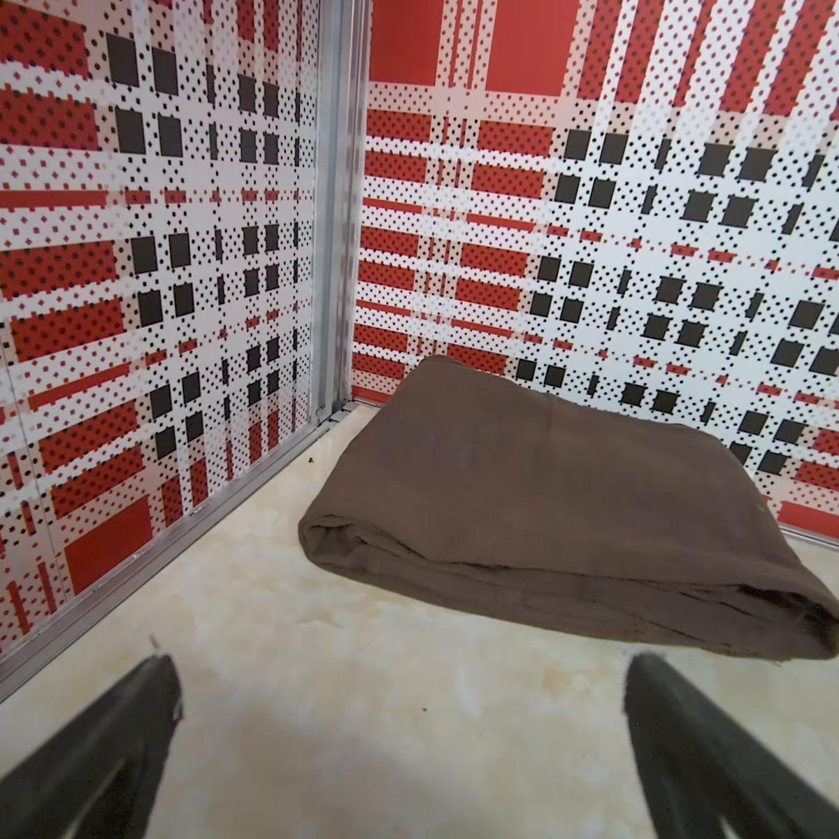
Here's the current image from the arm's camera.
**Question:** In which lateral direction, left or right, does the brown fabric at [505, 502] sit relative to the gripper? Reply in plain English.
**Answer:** The side of the gripper that the brown fabric is on is the right.

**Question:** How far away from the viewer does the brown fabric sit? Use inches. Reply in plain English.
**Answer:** Relative to the camera, the brown fabric sits at a depth of 13 inches.

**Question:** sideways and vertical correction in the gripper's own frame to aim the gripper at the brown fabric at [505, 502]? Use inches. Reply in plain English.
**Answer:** In the gripper frame, pointing the fingers straight at the brown fabric at [505, 502] calls for a shift of 3 inches to the right and 5 inches down.

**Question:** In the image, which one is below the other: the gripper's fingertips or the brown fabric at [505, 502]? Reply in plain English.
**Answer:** The gripper's fingertips appear below the brown fabric at [505, 502] in the image.

